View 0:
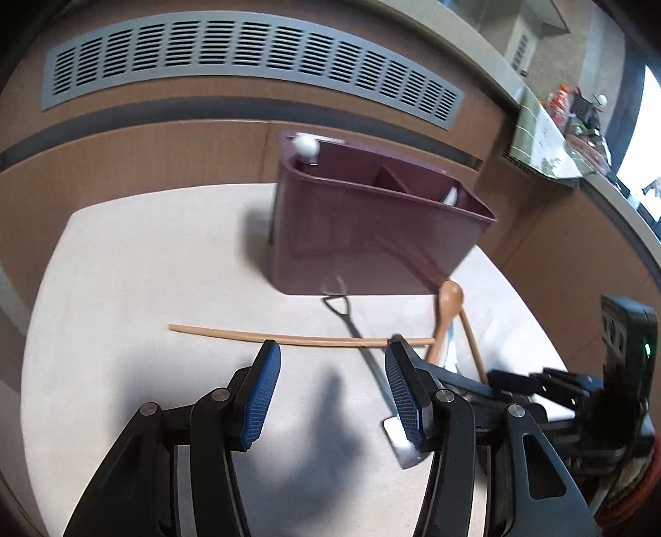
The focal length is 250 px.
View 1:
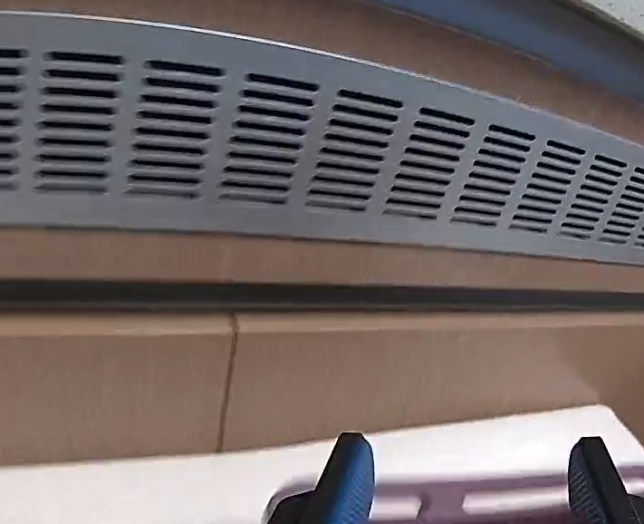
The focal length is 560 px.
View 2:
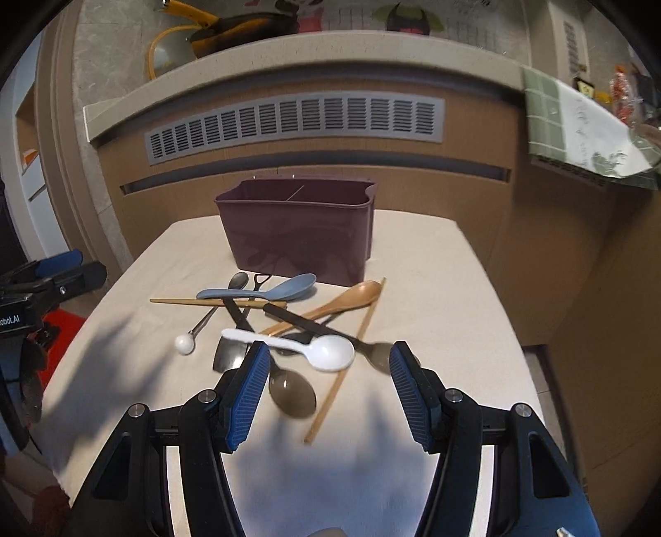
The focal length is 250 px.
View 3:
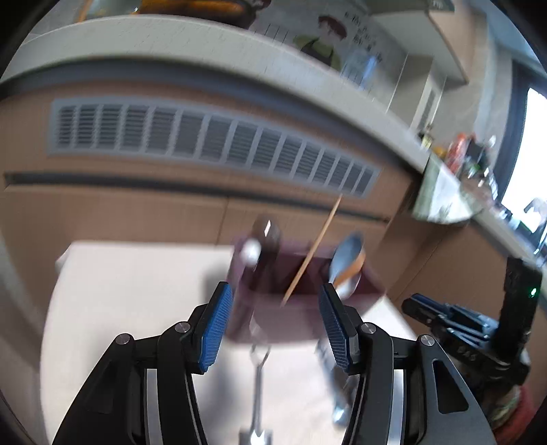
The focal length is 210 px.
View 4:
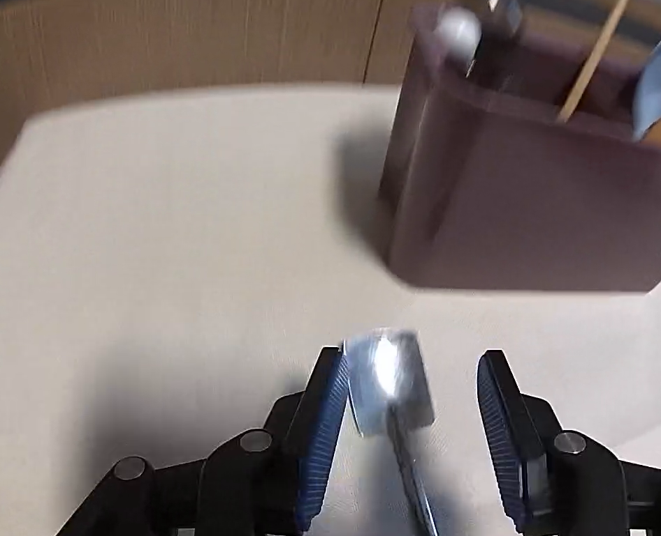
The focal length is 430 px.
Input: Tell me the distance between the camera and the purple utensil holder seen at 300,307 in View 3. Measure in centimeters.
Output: Along the camera's viewing axis, the purple utensil holder seen at 300,307 in View 3 is 18.5 cm out.
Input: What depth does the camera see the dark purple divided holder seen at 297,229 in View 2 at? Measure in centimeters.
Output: In camera coordinates, the dark purple divided holder seen at 297,229 in View 2 has a depth of 26.7 cm.
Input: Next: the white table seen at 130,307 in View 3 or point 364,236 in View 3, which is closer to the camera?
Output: The white table seen at 130,307 in View 3 and point 364,236 in View 3 differ in depth, and the closer of them is the white table seen at 130,307 in View 3.
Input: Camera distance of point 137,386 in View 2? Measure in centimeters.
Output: The z-distance from the camera to point 137,386 in View 2 is 19.3 cm.
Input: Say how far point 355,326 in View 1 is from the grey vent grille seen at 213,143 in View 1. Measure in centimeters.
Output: The distance of point 355,326 in View 1 from the grey vent grille seen at 213,143 in View 1 is about 12.9 cm.
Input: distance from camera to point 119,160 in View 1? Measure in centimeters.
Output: The depth of point 119,160 in View 1 is 19.9 cm.
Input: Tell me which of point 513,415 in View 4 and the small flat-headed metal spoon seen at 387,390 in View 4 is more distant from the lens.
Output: Between point 513,415 in View 4 and the small flat-headed metal spoon seen at 387,390 in View 4, the greater distance from the camera belongs to the small flat-headed metal spoon seen at 387,390 in View 4.
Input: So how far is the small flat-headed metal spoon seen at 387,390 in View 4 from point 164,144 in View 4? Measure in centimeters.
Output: The straight-line distance between the small flat-headed metal spoon seen at 387,390 in View 4 and point 164,144 in View 4 is 19.5 cm.
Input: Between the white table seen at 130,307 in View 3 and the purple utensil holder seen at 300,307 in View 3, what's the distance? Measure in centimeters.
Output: A string stretched from the white table seen at 130,307 in View 3 to the purple utensil holder seen at 300,307 in View 3 would measure 20.8 cm.
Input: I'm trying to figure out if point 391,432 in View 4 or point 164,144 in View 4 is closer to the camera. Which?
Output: Of point 391,432 in View 4 and point 164,144 in View 4, the lower depth value goes to point 391,432 in View 4.
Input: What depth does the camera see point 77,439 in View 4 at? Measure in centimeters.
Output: The distance from the camera to point 77,439 in View 4 is 14.0 cm.
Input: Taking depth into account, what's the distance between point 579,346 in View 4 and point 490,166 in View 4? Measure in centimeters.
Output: In the real scene, point 579,346 in View 4 and point 490,166 in View 4 are separated by 11.5 cm, point to point.
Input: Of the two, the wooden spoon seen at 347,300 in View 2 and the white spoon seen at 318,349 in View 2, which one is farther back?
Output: Checking the wooden spoon seen at 347,300 in View 2 against the white spoon seen at 318,349 in View 2, the farther from the camera turns out to be the wooden spoon.
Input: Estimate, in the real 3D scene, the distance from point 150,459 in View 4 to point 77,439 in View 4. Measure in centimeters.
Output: The vector from point 150,459 in View 4 to point 77,439 in View 4 has a length of 3.3 cm.
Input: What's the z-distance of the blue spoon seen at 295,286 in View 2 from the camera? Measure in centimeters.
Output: The camera sees the blue spoon seen at 295,286 in View 2 at a depth of 27.9 cm.
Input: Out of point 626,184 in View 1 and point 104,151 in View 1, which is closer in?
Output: Of point 626,184 in View 1 and point 104,151 in View 1, the shallower in depth is point 104,151 in View 1.
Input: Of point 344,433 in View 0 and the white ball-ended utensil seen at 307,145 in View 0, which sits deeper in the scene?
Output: Seen from the camera, of point 344,433 in View 0 and the white ball-ended utensil seen at 307,145 in View 0 the further one is the white ball-ended utensil seen at 307,145 in View 0.
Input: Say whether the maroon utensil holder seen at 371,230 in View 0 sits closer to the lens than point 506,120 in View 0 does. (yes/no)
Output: yes
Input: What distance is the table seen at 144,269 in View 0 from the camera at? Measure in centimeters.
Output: The depth of the table seen at 144,269 in View 0 is 17.6 cm.
